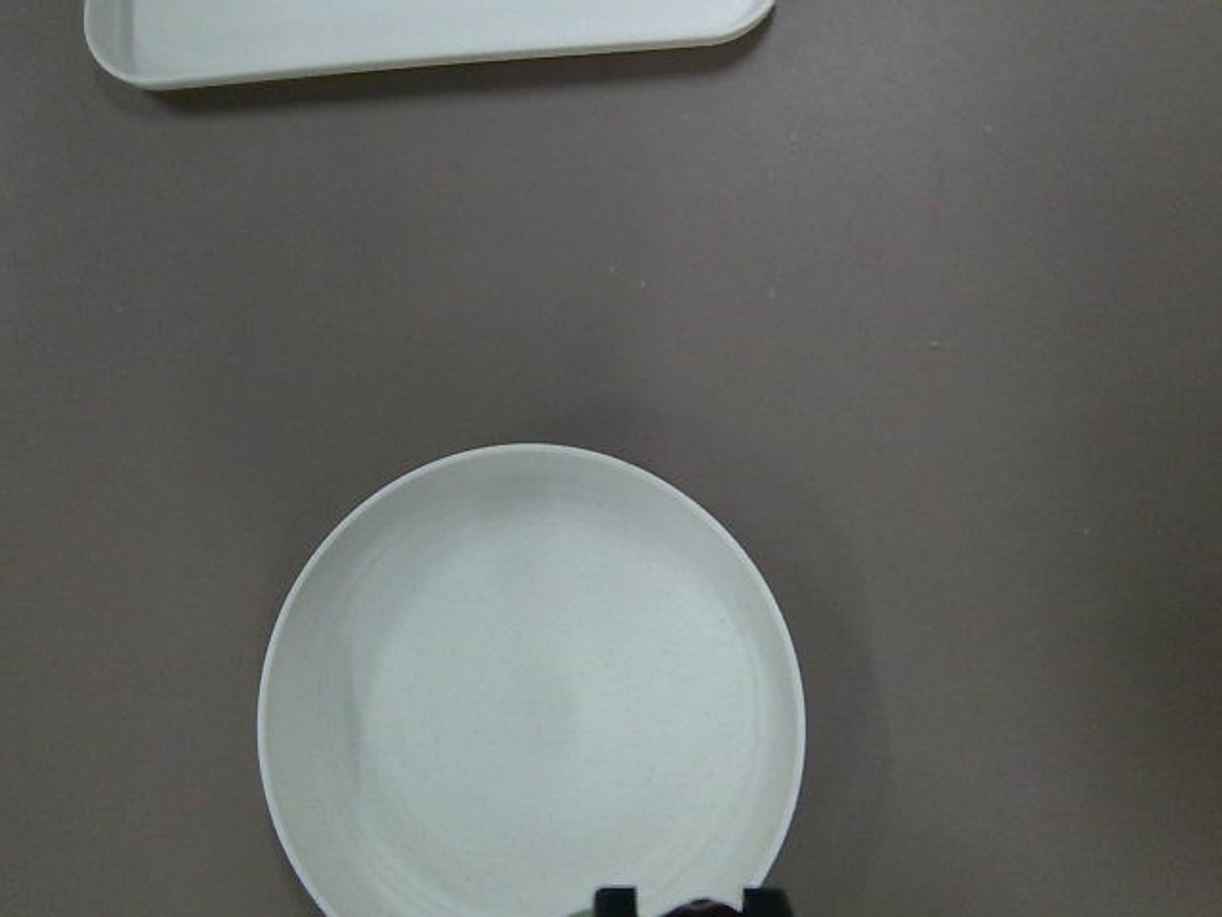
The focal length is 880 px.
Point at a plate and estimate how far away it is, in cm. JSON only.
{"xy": [535, 690], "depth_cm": 34.4}
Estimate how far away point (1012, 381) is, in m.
0.351
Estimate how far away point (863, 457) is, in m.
0.352
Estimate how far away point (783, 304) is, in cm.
36.2
